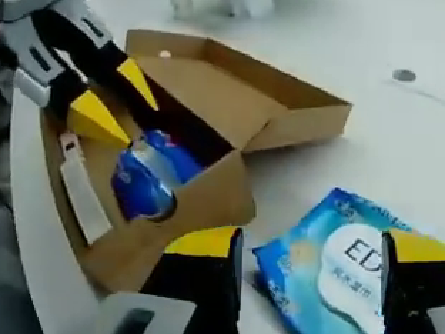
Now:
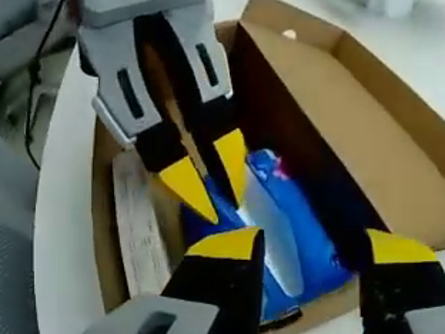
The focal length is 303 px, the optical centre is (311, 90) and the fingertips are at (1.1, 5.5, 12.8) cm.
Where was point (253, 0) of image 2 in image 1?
[129, 36]
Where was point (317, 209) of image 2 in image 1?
[195, 155]
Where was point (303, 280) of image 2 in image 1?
[181, 182]
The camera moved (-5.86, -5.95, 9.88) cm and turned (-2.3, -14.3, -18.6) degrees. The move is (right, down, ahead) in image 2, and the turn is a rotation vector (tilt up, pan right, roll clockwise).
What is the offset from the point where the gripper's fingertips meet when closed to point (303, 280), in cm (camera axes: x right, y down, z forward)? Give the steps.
In image 1: (181, 182)
Lens distortion: too large to triangulate
Depth by eye: about 15.1 cm
Right of the camera: about -0.5 cm
Down from the camera: about 11.0 cm
From the fingertips = (right, down, depth) - fingertips = (-0.5, 11.0, 15.1) - (1.1, 5.5, 12.8) = (-1.6, 5.5, 2.3) cm
Between the fingers? no
